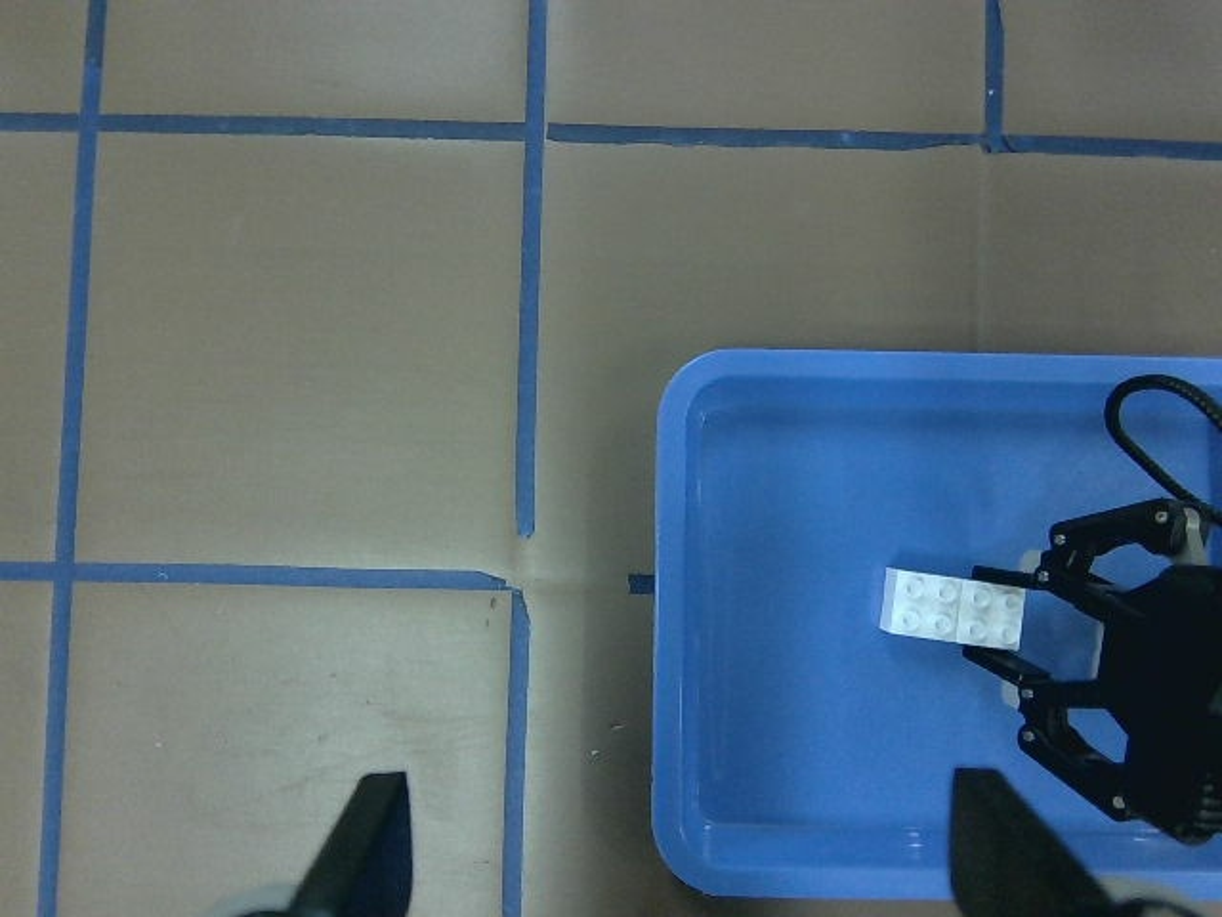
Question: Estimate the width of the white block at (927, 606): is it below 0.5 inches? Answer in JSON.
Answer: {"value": false}

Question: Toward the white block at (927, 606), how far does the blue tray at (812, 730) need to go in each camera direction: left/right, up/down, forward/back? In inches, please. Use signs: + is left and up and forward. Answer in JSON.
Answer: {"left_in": -2.1, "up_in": 2.6, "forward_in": -0.6}

